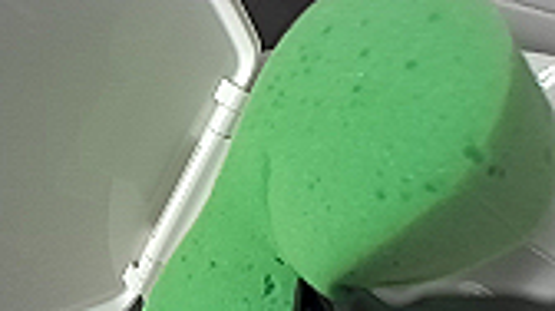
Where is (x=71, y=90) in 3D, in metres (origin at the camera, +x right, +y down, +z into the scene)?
(-0.128, -0.043, 0.185)

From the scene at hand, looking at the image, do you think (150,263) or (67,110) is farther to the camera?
(150,263)

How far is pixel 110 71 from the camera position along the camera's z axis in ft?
0.630

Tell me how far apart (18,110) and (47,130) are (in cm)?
1.9

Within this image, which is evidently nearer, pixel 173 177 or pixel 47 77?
pixel 47 77

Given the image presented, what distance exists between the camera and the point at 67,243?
0.224 metres

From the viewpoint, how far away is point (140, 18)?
0.188 m

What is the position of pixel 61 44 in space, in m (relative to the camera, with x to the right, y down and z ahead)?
(-0.126, -0.069, 0.173)

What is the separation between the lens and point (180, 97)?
223 mm

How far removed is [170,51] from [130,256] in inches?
7.17

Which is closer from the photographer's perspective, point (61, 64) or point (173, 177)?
point (61, 64)

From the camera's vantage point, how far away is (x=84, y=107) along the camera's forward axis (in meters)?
0.193

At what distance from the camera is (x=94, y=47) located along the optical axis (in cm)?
18.2

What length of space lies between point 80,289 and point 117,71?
189mm

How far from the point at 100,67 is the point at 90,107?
2.8 centimetres

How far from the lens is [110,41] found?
0.608 ft

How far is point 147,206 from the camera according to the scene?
24.7cm

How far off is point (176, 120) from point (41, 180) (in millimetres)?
100

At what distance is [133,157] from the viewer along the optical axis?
22.4 cm

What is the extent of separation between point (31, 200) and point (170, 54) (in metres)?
0.140

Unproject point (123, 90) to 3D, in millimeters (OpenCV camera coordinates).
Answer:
(-102, -47, 201)
